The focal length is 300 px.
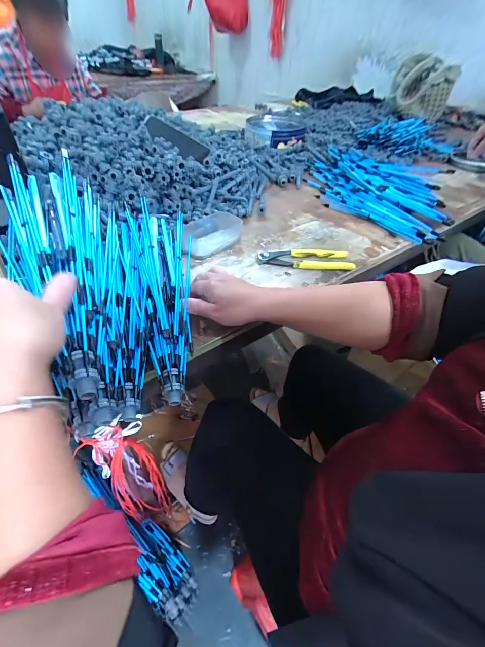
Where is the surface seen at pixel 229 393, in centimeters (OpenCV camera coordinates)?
(-6.0, 29.0, 117.4)

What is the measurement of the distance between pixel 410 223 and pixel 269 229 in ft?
0.938

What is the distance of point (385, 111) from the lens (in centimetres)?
135.3

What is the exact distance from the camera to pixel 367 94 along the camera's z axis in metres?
1.563

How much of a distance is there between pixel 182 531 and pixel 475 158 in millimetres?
1484

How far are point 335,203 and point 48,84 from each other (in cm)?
151.9

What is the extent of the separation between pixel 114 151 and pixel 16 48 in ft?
4.465

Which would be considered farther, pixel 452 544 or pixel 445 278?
pixel 445 278

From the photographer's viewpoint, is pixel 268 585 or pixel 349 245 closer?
pixel 268 585

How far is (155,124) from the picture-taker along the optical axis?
28.80 inches

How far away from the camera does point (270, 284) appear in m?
0.509

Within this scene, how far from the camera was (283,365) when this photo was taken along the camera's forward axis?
3.631 feet

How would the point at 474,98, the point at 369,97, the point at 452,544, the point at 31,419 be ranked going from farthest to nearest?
1. the point at 369,97
2. the point at 474,98
3. the point at 31,419
4. the point at 452,544

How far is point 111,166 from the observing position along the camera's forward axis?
586mm

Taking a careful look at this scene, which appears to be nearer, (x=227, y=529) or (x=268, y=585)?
(x=268, y=585)

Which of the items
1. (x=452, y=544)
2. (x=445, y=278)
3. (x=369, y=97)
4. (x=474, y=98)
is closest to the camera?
(x=452, y=544)

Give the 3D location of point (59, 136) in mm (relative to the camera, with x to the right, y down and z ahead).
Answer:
(-384, -383, 619)

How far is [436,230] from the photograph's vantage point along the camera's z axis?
685mm

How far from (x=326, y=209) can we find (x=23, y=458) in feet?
2.386

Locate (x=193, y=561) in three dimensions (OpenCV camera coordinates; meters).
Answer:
(-0.146, 0.702, 0.804)

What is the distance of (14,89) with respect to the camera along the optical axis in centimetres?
136.3

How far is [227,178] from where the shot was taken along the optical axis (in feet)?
2.295

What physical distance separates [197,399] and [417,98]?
56.08 inches
